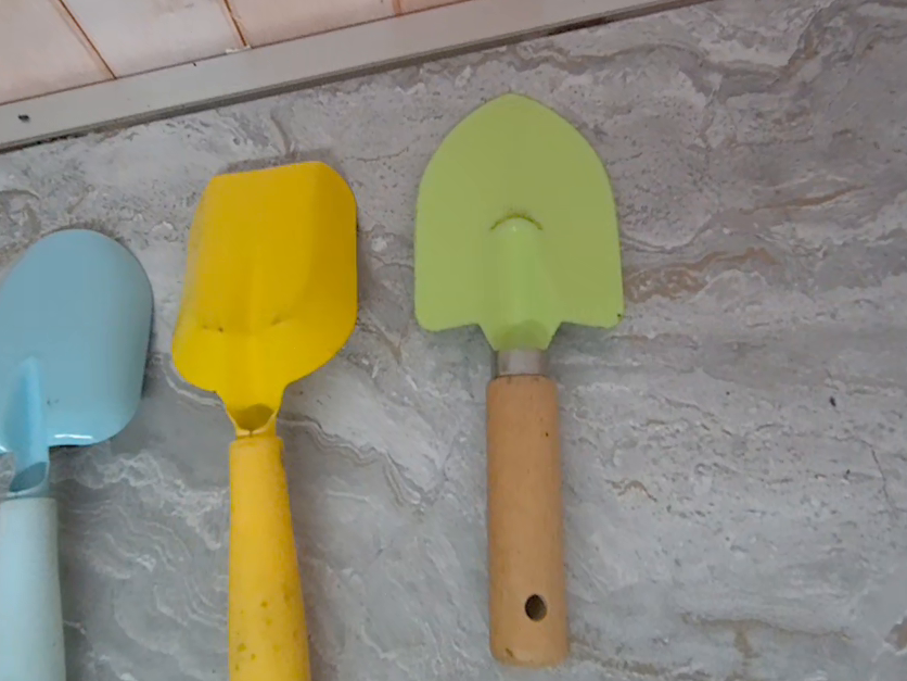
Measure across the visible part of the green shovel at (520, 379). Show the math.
Physical size ≈ 18.7 cm
Endpoints: (514, 94), (527, 666)
Size in the image = √((527 − 514)² + (666 − 94)²) = 572 px
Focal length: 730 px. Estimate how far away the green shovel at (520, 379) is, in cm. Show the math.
Depth = focal length × physical size / size in the image = 730 × 18.7 / 572 = 23.9 cm
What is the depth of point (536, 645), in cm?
20.8
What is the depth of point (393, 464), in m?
0.248
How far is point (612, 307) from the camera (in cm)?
24.3
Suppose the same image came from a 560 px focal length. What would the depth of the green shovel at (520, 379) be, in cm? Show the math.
Depth = focal length × physical size / size in the image = 560 × 18.7 / 572 = 18.3 cm
